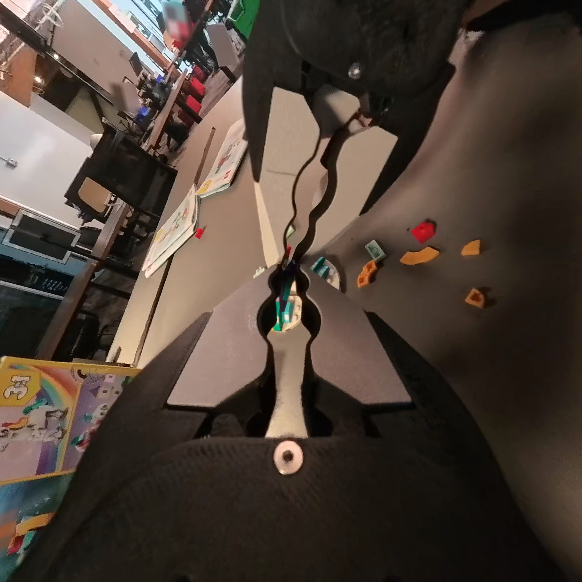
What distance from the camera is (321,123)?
13.5cm

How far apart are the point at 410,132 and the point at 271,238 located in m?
0.088

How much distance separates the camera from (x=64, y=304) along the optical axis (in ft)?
6.883

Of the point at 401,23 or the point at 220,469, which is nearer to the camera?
the point at 220,469

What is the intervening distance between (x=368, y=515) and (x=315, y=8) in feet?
0.512

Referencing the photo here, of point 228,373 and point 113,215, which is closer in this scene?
point 228,373

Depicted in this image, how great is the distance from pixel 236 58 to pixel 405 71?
15.506 feet

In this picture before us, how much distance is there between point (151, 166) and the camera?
1944 mm

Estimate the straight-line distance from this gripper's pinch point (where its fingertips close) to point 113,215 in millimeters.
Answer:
2839

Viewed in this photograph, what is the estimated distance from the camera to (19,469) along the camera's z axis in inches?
8.85

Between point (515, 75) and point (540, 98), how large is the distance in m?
0.030

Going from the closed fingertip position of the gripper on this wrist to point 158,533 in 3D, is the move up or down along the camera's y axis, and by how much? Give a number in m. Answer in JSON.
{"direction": "down", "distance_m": 0.055}

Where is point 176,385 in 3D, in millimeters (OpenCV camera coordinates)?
(-32, 26, 68)

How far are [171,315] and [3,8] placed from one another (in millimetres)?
3444

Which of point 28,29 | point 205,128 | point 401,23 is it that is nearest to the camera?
point 401,23

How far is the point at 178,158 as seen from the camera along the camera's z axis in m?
4.677

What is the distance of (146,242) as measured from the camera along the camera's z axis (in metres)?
3.943

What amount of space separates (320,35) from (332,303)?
10.7 centimetres

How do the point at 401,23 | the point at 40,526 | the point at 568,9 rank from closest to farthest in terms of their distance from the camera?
1. the point at 401,23
2. the point at 568,9
3. the point at 40,526

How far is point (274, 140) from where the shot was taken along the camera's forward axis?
0.385ft

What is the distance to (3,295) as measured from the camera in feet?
14.070

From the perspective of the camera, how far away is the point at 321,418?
6.24 inches

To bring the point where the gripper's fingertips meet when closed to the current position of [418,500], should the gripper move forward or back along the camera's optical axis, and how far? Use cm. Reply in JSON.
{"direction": "back", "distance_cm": 10.8}

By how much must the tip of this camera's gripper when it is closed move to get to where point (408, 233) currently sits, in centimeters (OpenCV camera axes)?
(7.9, -2.4, 1.4)

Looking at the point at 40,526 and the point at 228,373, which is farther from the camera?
the point at 40,526

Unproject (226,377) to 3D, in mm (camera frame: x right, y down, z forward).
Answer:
(-19, 25, 71)

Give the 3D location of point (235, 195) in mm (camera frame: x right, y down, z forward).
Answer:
(-84, -146, 372)
